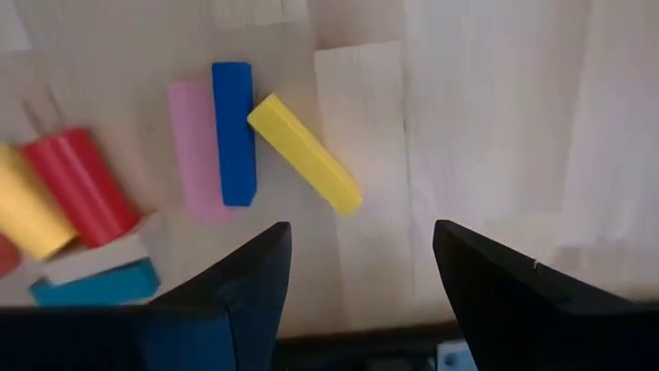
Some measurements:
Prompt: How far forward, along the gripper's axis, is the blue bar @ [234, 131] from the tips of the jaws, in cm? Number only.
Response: 7

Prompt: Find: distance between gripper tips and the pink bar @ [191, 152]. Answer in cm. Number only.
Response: 12

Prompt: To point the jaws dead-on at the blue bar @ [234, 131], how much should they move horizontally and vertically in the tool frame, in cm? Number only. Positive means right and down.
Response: (-6, -2)

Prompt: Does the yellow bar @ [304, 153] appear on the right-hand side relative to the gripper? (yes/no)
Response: No

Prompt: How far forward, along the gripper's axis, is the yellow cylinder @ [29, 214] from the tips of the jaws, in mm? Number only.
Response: 60

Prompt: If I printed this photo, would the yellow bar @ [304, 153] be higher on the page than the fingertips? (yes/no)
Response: Yes

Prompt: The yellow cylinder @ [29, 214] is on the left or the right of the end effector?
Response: left

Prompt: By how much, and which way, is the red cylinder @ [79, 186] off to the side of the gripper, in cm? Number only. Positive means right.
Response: -14

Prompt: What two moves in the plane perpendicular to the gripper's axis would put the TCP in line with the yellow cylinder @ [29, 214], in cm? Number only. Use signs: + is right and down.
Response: (-17, 2)

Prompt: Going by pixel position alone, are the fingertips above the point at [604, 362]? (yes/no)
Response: Yes

